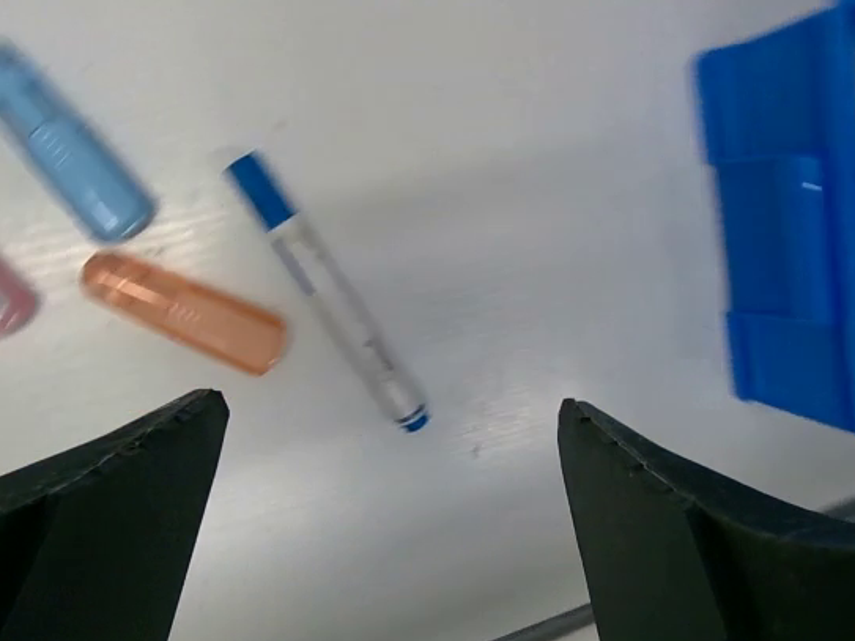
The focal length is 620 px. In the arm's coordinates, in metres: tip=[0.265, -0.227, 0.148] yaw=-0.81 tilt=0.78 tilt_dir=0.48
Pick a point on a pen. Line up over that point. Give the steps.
Pen: at (344, 314)
Where the gripper would land: (318, 333)
Offset right in the picture ≈ 0.010 m
Offset up in the picture ≈ 0.009 m
Picture right, in the arm's axes = (cos(yaw), sin(yaw)) = (cos(-0.81), sin(-0.81)) = (0.689, -0.724)
Picture up, in the arm's axes = (-sin(yaw), cos(yaw)) = (0.724, 0.689)
Move = offset right × picture right + offset up × picture up = 0.010 × (0.689, -0.724) + 0.009 × (0.724, 0.689) = (0.013, -0.001) m
Target = tip + move = (0.265, -0.227) + (0.013, -0.001) = (0.278, -0.228) m
Distance to move = √(0.013² + (-0.001)²) = 0.013 m
Lined up already (within 0.02 m)? 0.013 < 0.02, so yes
